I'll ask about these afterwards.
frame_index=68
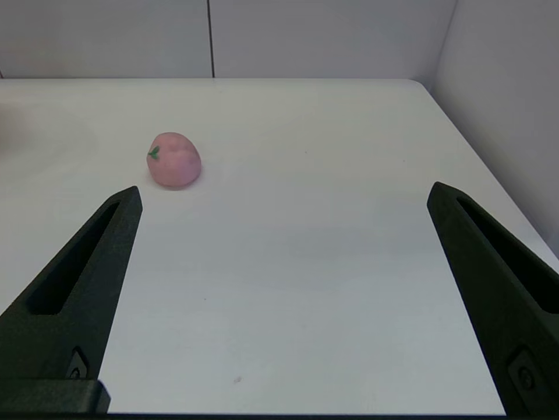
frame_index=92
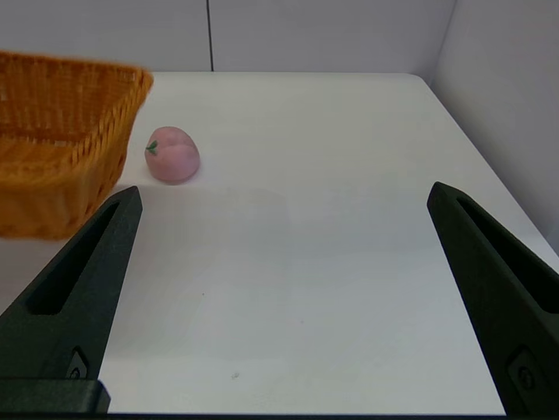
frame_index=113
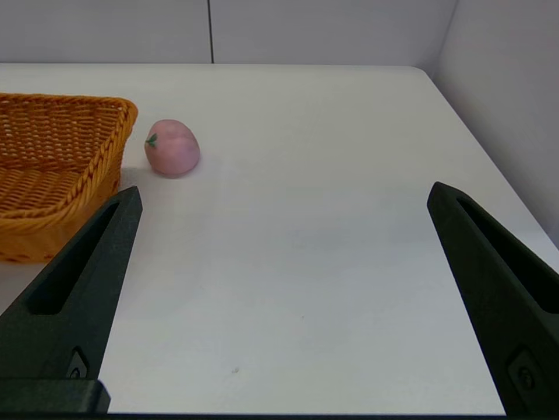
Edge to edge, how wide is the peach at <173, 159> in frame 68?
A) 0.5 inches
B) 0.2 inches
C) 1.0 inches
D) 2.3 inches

D)

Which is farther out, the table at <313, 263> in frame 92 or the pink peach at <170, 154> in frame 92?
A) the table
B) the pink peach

B)

